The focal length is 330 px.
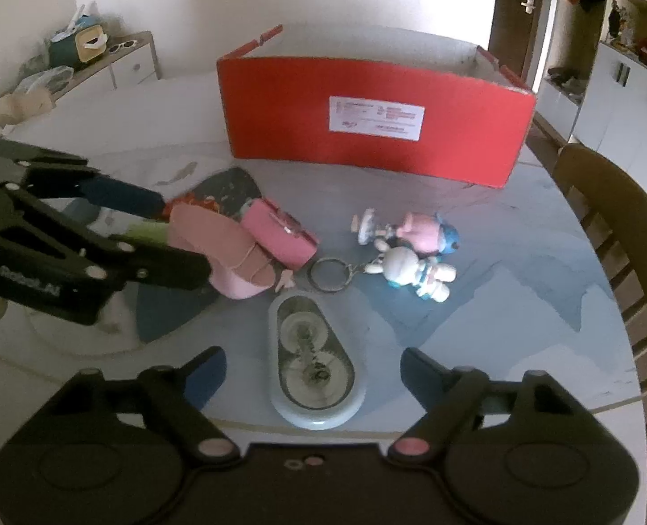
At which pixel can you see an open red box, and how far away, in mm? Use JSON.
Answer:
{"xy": [367, 118], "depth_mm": 265}

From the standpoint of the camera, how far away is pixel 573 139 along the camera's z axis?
1.810m

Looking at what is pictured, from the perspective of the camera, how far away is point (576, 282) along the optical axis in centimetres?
21.8

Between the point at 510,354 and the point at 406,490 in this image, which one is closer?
the point at 406,490

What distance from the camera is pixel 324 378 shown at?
153 mm

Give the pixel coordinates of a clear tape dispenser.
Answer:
[315, 363]

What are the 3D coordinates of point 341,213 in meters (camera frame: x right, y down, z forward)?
(0.015, -0.039, 0.266)

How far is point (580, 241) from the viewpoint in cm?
25.2

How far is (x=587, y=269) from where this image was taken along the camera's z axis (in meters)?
0.229

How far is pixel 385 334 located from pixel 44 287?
175mm

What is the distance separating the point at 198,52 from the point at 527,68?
2666 millimetres

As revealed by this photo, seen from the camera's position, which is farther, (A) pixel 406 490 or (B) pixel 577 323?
(B) pixel 577 323

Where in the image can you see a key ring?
[329, 274]

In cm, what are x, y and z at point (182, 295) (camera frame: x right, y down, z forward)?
(-9.7, 2.2, 21.2)

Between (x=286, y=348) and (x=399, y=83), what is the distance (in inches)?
8.45

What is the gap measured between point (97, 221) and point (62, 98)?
2.292 feet

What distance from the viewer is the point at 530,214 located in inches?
10.74

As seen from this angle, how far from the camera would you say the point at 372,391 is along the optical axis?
0.564 ft

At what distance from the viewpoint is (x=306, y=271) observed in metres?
0.225

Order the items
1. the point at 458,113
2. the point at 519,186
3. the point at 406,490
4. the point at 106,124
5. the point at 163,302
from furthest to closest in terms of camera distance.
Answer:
1. the point at 106,124
2. the point at 519,186
3. the point at 458,113
4. the point at 163,302
5. the point at 406,490
